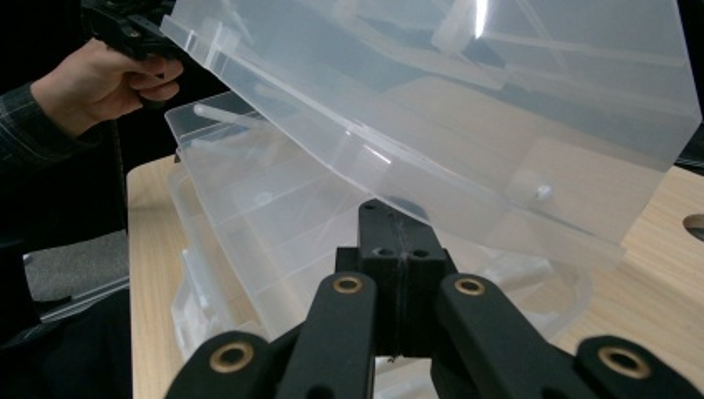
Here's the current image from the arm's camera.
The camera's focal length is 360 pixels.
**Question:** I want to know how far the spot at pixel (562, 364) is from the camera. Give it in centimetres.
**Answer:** 5.2

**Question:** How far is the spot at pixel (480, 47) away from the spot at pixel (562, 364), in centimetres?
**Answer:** 9.7

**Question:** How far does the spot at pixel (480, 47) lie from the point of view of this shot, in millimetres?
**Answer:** 115

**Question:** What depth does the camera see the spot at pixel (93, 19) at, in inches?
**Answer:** 11.7

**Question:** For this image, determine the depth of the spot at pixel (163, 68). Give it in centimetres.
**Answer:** 34.6

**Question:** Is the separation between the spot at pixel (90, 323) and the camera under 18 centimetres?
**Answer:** nope

